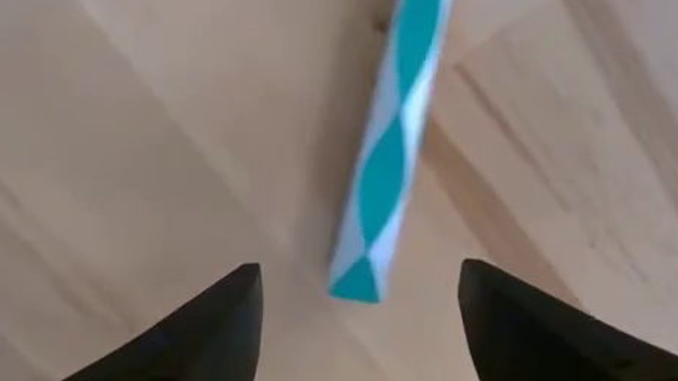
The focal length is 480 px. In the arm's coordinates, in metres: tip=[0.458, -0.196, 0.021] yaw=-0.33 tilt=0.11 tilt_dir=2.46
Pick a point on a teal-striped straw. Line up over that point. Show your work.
Teal-striped straw: pixel (383, 175)
Spot straight below the gripper: (362, 269)
Offset right in the image ≈ 0.004 m
Offset up in the image ≈ 0.023 m
Image right, in the arm's axes = (cos(yaw), sin(yaw)) = (cos(-0.33), sin(-0.33)) = (0.946, -0.324)
Image up, in the arm's axes = (-sin(yaw), cos(yaw)) = (0.324, 0.946)
Move = offset right * image right + offset up * image up = 0.004 * (0.946, -0.324) + 0.023 * (0.324, 0.946) = (0.011, 0.020) m
New position = tip + move = (0.458, -0.196) + (0.011, 0.020) = (0.469, -0.176) m
Distance to move = sqrt(0.011^2 + 0.020^2) = 0.023 m
Lined up before the move (within 0.02 m)? 0.023 >= 0.02, so no
